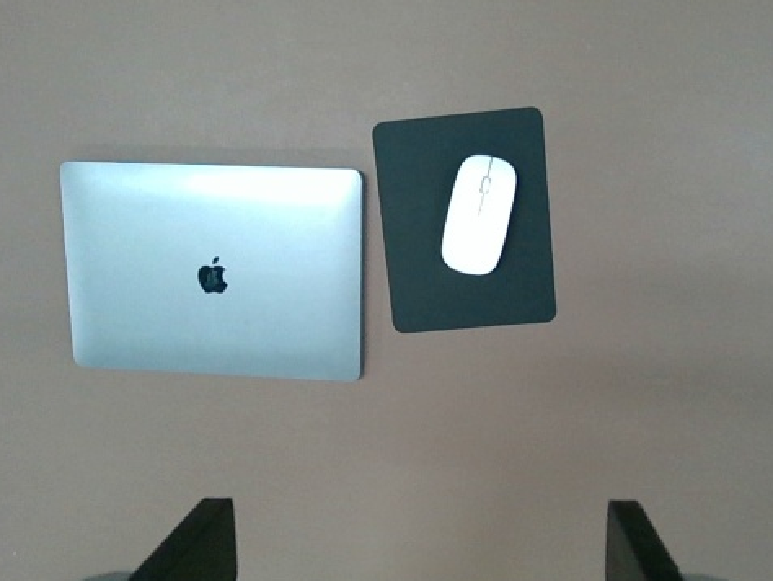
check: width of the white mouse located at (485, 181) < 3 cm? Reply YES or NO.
NO
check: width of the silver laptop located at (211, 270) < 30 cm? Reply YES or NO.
YES
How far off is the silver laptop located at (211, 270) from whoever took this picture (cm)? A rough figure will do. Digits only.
63
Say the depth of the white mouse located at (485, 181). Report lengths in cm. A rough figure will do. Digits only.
59
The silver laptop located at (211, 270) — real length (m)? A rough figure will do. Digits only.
0.30
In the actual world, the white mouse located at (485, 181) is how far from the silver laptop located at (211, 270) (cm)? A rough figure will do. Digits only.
29
